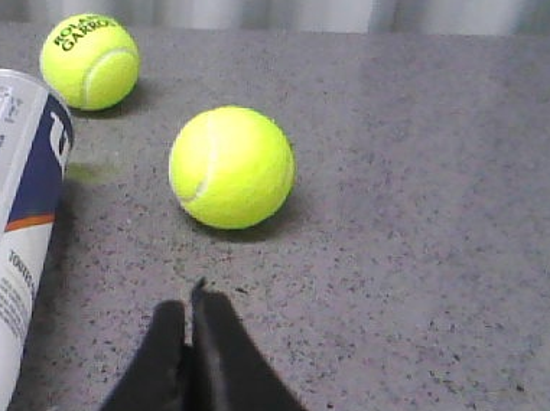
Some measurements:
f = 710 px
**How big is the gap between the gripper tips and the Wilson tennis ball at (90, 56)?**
Distance is 36.7 cm.

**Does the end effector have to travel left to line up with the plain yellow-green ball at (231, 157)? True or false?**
false

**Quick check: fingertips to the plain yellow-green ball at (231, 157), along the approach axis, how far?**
About 23.6 cm, forward only.

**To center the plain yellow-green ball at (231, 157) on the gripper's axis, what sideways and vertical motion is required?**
Move the gripper 2.1 cm right and 5.5 cm down.

